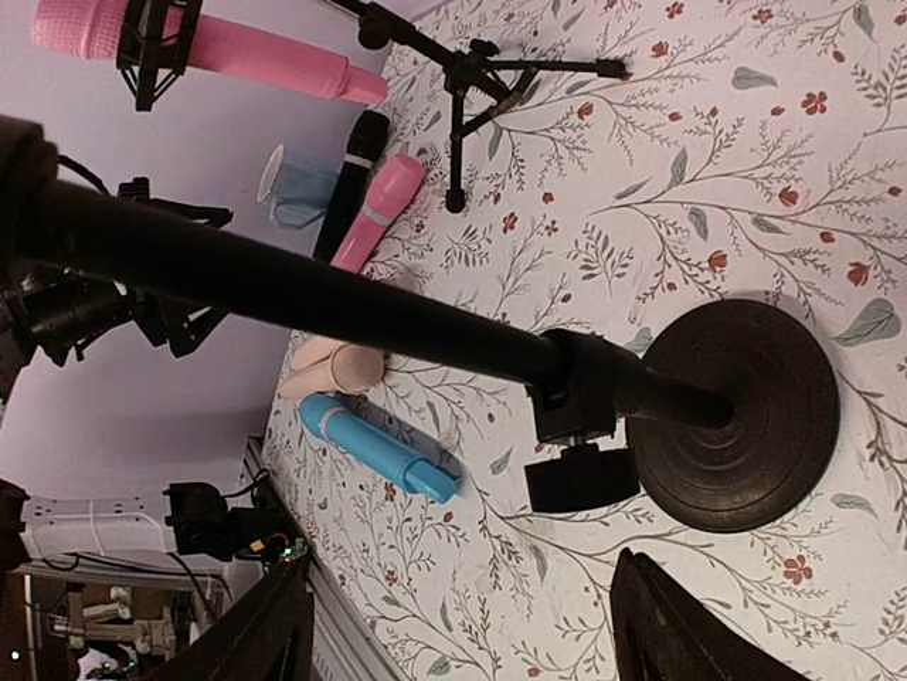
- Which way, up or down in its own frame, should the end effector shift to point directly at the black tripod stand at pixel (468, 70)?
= up
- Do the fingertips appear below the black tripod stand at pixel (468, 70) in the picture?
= yes
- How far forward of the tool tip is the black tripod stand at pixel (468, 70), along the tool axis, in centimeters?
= 32.9
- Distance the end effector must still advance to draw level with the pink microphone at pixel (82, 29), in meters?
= 0.158
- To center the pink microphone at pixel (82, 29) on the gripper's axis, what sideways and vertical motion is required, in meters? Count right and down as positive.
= (-0.197, -0.164)
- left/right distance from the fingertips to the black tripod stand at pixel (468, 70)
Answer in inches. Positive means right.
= +0.4
